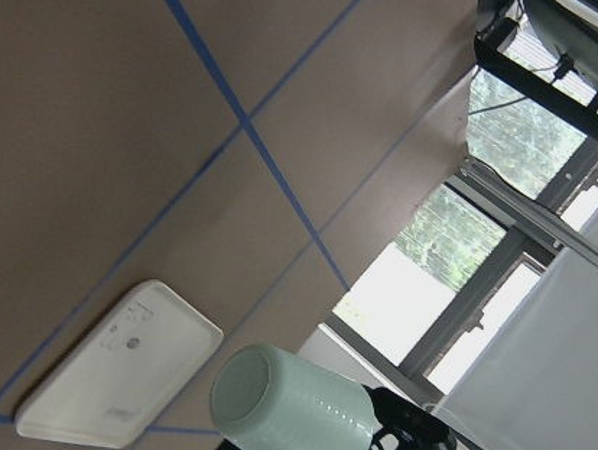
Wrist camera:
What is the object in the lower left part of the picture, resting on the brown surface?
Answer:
It is a shallow, white, rectangular object with rounded corners that resembles a tray.
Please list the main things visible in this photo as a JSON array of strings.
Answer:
["brown surface", "blue lines", "white tray-like object", "pale green cylindrical object", "windows", "black cable"]
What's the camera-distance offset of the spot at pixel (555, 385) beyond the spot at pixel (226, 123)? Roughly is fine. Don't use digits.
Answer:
One hundred seventy-seven centimetres.
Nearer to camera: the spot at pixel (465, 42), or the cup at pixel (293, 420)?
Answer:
The cup at pixel (293, 420).
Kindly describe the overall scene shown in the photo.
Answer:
The photo presents a tilted view of a brown surface marked with crossing blue lines. A white, tray-like object and a pale green, cylindrical object appear near the bottom. Windows with greenery outside are visible on the right, along with a dark cable near the upper right corner.
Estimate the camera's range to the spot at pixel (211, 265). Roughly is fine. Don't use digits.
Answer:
Eighty-five centimetres.
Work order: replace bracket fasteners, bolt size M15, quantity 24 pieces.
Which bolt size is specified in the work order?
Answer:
The specified bolt size is M15.
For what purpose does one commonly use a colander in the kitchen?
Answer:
A colander is commonly used to drain water from foods such as pasta or washed vegetables.
